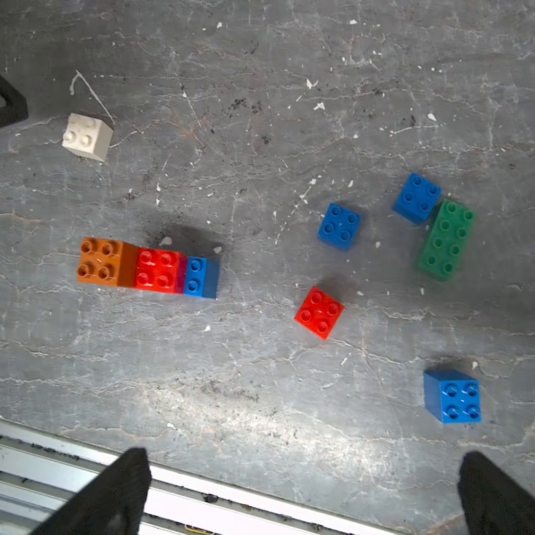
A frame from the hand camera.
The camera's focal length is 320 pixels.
**After a left-right flip of the image, is the red brick near (318, 312) to the left or right of the long green brick near (445, 240)?**
right

**If a person has spotted the long green brick near (445, 240), is looking leftward in the picture the right advice for finding the red brick near (318, 312)?**
yes

